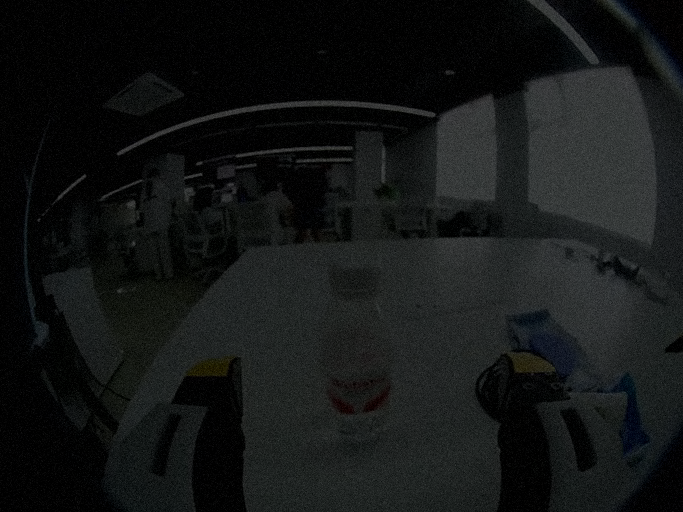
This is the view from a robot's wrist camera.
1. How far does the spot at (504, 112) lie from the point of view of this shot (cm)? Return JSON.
{"value_cm": 217.2}
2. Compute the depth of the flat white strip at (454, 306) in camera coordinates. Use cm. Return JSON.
{"value_cm": 42.3}
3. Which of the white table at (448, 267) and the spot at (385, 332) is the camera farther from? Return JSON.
{"value": "white table at (448, 267)"}
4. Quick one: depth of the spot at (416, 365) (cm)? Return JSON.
{"value_cm": 27.6}
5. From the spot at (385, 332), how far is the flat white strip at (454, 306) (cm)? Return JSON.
{"value_cm": 33.0}
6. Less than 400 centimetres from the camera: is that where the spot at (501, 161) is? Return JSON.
{"value": true}
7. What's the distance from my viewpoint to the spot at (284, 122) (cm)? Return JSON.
{"value_cm": 414.6}
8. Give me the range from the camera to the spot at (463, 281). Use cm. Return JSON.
{"value_cm": 54.8}
